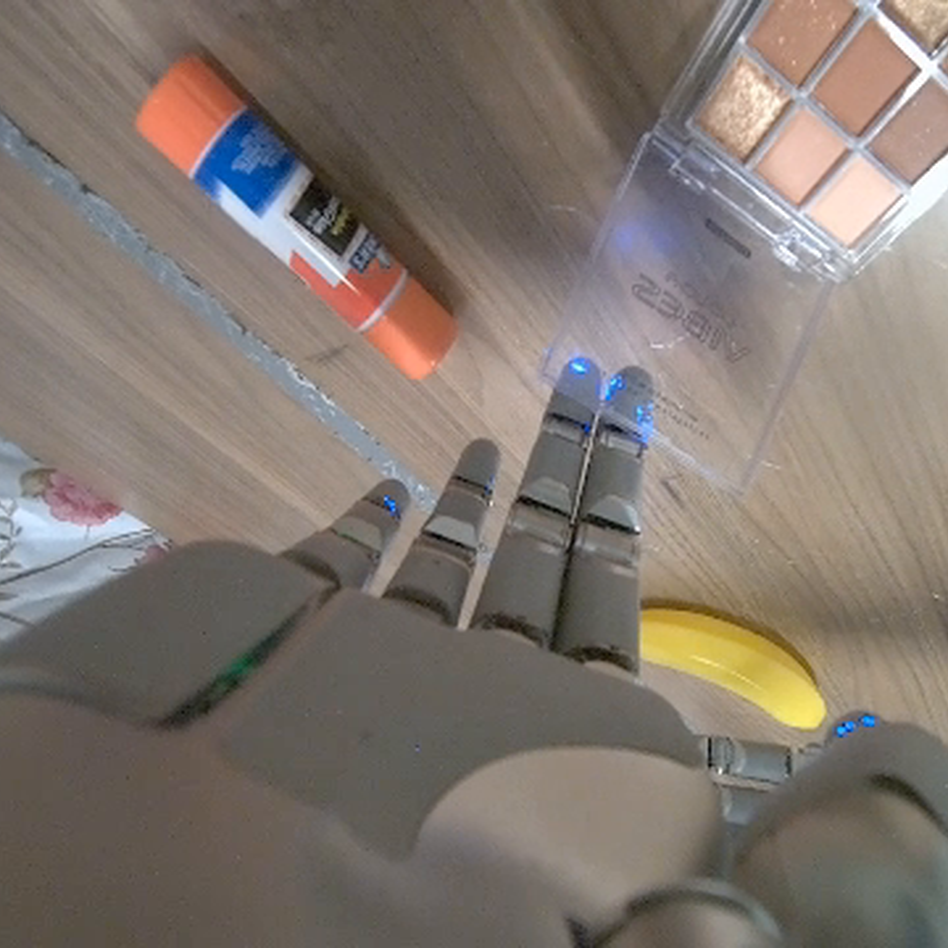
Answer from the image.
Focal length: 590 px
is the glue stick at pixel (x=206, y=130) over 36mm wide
no
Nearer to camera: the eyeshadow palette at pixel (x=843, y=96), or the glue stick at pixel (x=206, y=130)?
the eyeshadow palette
